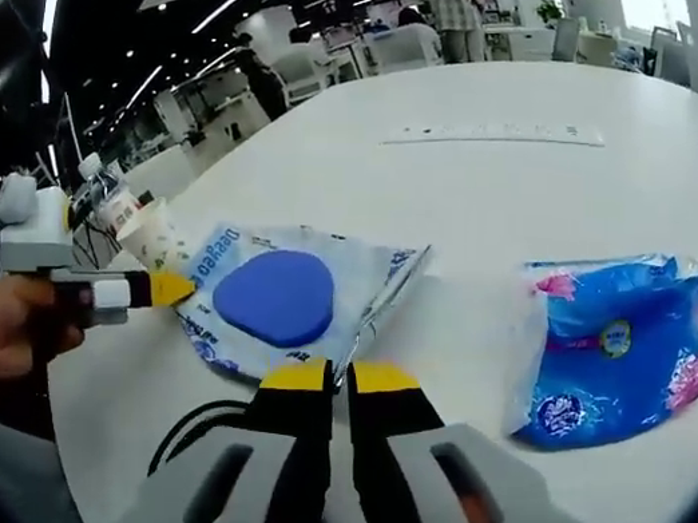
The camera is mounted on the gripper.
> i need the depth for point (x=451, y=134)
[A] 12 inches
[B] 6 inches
A
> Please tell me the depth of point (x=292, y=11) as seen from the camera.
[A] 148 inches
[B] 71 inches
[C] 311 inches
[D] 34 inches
A
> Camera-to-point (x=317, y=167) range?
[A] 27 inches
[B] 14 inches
B
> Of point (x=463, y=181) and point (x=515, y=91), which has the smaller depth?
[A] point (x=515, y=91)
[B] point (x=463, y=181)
B
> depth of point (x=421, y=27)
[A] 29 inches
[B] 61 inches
B
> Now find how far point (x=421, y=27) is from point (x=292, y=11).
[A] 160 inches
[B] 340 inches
A
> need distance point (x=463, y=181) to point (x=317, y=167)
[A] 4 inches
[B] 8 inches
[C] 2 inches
B
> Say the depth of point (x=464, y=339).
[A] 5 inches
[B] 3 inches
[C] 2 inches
A
